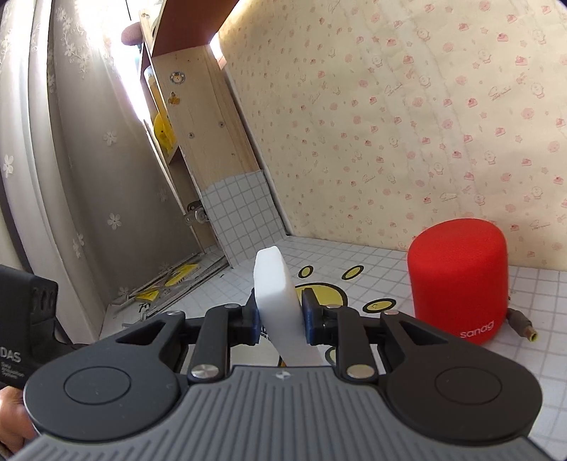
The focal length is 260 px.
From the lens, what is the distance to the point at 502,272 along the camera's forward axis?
126mm

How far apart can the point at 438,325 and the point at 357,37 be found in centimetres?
27.7

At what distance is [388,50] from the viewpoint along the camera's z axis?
201mm

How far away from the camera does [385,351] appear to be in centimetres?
8.1

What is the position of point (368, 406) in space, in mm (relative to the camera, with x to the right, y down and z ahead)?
(18, 37, 45)

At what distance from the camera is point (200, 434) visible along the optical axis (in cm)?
3.7

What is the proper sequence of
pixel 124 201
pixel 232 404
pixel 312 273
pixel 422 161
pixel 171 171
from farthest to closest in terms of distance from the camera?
pixel 171 171
pixel 124 201
pixel 312 273
pixel 422 161
pixel 232 404

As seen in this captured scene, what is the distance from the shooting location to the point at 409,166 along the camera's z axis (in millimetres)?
264

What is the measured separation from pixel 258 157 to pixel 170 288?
0.316 m

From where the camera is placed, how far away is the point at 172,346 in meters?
0.073

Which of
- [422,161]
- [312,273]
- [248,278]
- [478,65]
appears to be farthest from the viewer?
[248,278]

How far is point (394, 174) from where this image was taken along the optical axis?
0.286 meters

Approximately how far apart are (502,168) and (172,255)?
685 millimetres

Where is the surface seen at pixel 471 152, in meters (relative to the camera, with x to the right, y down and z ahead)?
(0.172, -0.073, 0.193)

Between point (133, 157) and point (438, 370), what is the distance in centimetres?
66.7

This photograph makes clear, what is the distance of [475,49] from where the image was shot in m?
0.136

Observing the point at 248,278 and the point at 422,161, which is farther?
the point at 248,278

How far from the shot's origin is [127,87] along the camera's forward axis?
52.4cm

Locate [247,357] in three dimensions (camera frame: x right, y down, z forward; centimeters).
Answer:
(-3.8, 12.7, 24.5)

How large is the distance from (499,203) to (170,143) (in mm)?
583

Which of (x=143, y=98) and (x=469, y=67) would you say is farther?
(x=143, y=98)

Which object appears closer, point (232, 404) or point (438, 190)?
point (232, 404)

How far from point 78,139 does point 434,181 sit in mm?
682
